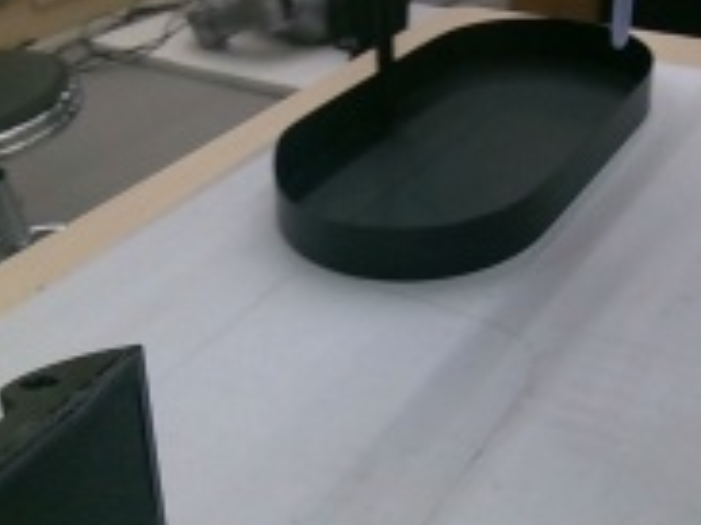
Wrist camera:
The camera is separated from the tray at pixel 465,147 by 0.504 m.
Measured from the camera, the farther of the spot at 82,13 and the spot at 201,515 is the spot at 82,13.
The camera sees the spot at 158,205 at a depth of 0.515 m.
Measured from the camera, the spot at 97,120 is 2.268 m away.
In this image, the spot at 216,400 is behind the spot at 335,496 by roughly 0.051 m.
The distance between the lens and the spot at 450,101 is 0.556 m.
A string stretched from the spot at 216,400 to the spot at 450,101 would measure 0.293 m.
